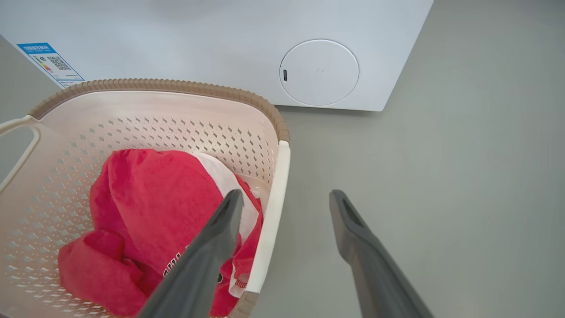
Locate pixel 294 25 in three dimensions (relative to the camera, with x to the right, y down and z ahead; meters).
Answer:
(0.015, -0.184, 0.264)

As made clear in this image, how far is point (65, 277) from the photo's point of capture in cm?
20.8

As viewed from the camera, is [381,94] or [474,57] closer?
[381,94]

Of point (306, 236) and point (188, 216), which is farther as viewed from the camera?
point (306, 236)

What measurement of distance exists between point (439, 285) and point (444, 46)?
53.1cm

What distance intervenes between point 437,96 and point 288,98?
0.993 feet

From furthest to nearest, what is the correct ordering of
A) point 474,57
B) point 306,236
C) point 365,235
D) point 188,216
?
point 474,57
point 306,236
point 188,216
point 365,235

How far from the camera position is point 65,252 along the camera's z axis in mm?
226

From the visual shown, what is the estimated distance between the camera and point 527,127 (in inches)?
15.12

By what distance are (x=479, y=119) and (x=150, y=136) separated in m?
0.561

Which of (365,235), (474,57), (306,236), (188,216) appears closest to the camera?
(365,235)

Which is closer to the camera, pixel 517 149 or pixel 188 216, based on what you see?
pixel 188 216

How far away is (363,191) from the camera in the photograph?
34.1 cm

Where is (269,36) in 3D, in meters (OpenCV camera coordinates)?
(-0.017, -0.181, 0.281)

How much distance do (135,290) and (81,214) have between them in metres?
0.144

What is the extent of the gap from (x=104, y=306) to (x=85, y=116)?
21.1cm

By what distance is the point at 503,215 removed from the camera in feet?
1.027

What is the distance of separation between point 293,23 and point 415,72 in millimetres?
331

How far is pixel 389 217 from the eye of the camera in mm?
320

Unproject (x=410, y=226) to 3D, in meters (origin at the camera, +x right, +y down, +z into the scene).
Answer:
(0.186, 0.072, 0.313)

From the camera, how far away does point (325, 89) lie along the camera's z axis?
34.9cm

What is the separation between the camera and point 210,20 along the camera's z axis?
0.270 meters

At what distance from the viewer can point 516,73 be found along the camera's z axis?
45.2 cm
